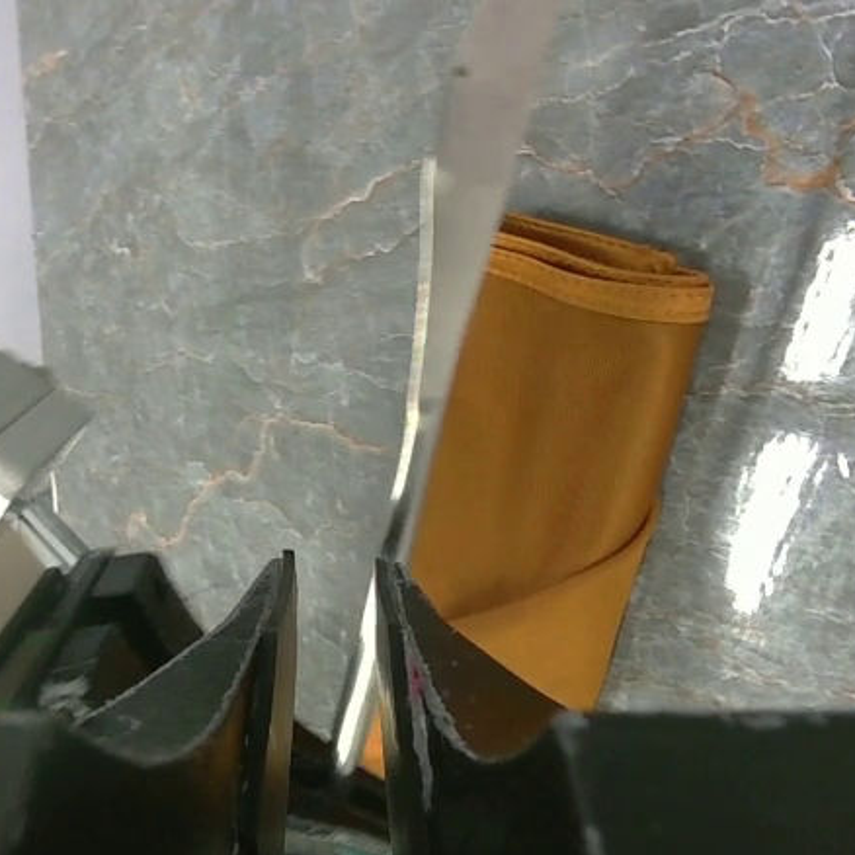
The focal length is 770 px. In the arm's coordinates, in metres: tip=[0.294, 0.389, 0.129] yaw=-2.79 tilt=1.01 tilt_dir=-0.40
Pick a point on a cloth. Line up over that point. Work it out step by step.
Cloth: pixel (537, 518)
Going straight down, the gripper lands at: (604, 486)
Error right in the picture: about -0.023 m
Error up in the picture: about -0.015 m
Picture right, in the arm's axes = (cos(yaw), sin(yaw)) = (cos(-2.79), sin(-2.79)) = (-0.939, -0.344)
Picture up, in the arm's axes = (-sin(yaw), cos(yaw)) = (0.344, -0.939)
Move = error right * picture right + error up * picture up = -0.023 * (-0.939, -0.344) + (-0.015) * (0.344, -0.939) = (0.016, 0.022) m
Target = tip + move = (0.294, 0.389) + (0.016, 0.022) = (0.310, 0.411) m
Length of the move = sqrt(0.016^2 + 0.022^2) = 0.027 m
Lined up before the move (within 0.02 m)? 0.027 >= 0.02, so no
